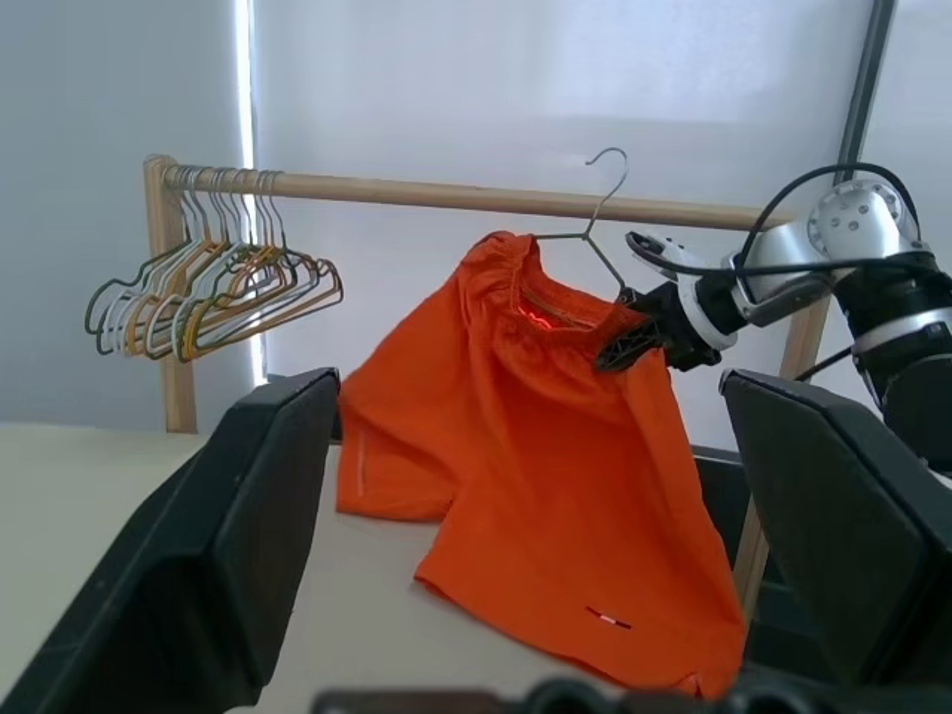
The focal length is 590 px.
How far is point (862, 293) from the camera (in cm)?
38.1
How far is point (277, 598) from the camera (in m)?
0.075
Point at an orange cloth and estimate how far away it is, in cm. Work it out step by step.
Location: (580, 543)
Edges: (394, 330), (742, 637)
Span in pixels = sqrt((742 - 394)^2 + (637 - 330)^2) = 464 px
Actual span ≈ 40.7 cm
Depth = focal length * actual span / span in pixels = 590 * 40.7 / 464 = 51.8 cm
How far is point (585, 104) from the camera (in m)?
0.950
